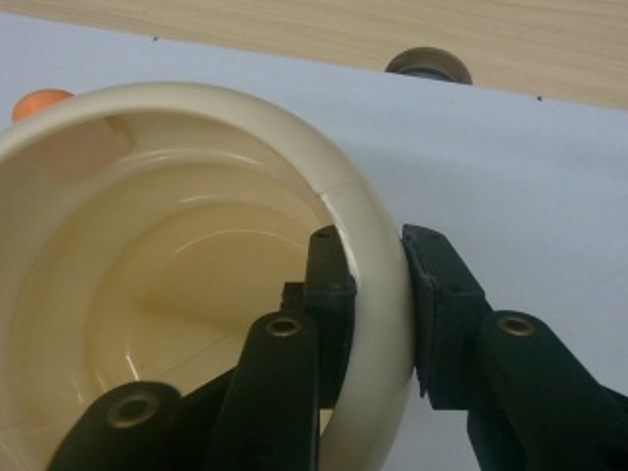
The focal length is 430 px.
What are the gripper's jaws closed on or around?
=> The rim of a cream container.
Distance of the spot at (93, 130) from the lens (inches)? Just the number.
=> 4.5
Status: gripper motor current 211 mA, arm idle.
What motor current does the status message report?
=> The reported gripper motor current is 211 mA.
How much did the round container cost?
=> Can't tell from the photo.
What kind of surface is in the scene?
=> It's a white sheet or board, with a light wood-grain surface beyond its edge.
